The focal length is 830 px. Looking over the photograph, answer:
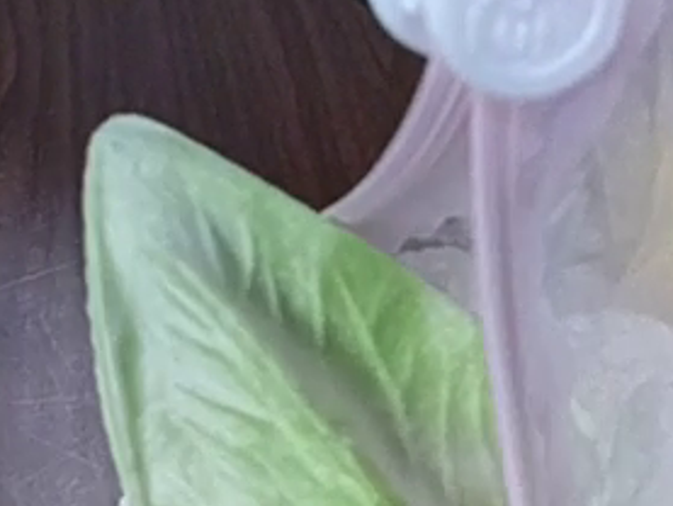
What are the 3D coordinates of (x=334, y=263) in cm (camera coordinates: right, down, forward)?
(0.0, 0.1, 9.2)

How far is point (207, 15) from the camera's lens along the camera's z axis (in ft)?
1.231

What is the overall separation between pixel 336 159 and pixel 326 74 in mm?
43

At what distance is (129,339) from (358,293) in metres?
0.026

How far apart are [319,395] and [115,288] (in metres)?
0.026

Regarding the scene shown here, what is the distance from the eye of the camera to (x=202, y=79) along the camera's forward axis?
0.363 metres

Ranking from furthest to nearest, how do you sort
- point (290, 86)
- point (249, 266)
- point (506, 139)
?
1. point (290, 86)
2. point (249, 266)
3. point (506, 139)

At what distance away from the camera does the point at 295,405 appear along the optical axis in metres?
0.084

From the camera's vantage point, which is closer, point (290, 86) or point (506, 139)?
point (506, 139)

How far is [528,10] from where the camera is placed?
0.044 metres

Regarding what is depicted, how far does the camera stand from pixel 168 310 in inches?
3.46

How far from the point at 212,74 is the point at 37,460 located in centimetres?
18.4

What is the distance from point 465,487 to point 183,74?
1.020 feet

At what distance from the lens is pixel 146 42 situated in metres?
0.373

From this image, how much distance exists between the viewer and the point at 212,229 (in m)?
0.091

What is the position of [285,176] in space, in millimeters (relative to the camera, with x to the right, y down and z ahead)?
(-21, -32, 343)

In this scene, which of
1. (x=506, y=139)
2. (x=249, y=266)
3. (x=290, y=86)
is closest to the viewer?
(x=506, y=139)

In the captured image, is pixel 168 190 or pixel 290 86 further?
pixel 290 86

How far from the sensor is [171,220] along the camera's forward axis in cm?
9.1

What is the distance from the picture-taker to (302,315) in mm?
89

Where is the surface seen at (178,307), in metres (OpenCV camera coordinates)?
(-0.017, 0.006, 0.088)
